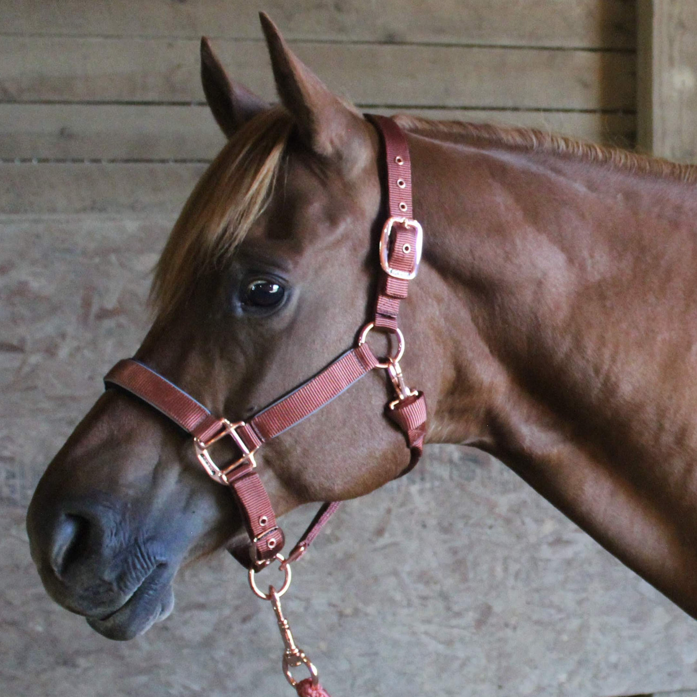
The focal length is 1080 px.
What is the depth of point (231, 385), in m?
1.047
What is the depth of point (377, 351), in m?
1.069
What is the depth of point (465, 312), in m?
1.107
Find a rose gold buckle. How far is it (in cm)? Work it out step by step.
Location: (215, 438)
Opposite edges: (206, 472), (245, 424)
Size in pixels = √((245 - 206)² + (472 - 424)²) = 62 px
Actual size ≈ 5.9 cm
Distance = focal length · actual size / size in pixels = 1080 · 5.9 / 62 = 102.8 cm
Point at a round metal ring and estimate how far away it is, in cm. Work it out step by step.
Location: (398, 346)
Opposite edges: (362, 328), (401, 356)
Size in pixels = √((401 - 362)² + (356 - 328)²) = 48 px
Actual size ≈ 4.8 cm
Distance = focal length · actual size / size in pixels = 1080 · 4.8 / 48 = 108.0 cm
